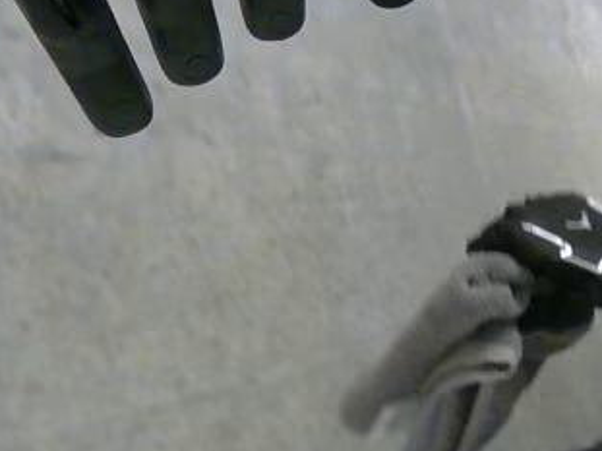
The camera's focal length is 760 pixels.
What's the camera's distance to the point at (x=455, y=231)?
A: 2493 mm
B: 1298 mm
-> B
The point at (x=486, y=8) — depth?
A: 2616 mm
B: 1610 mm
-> B
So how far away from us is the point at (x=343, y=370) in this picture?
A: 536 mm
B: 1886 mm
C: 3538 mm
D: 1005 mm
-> D
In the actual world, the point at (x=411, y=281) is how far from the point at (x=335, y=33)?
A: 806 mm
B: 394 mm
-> B
